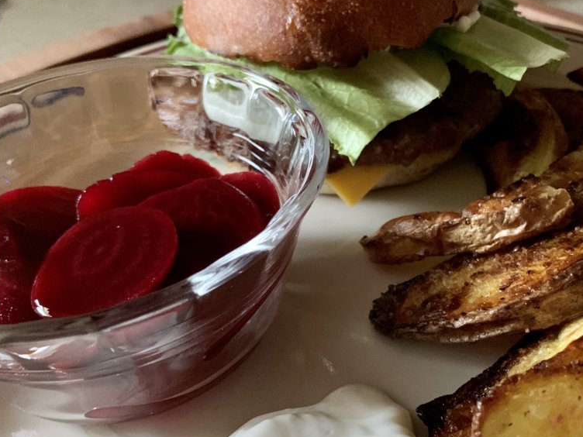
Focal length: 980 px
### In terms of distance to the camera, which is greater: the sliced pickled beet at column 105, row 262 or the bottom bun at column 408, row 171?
bottom bun

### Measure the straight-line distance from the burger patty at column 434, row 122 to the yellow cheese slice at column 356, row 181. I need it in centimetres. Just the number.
3.3

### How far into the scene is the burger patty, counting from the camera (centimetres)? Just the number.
31.6

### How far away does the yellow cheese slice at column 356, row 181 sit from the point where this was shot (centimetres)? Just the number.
30.9

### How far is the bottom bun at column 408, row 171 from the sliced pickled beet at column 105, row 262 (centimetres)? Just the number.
11.3

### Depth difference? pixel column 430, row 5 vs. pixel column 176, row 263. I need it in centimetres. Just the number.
6.6

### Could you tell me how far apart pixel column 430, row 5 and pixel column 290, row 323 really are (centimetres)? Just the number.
11.3

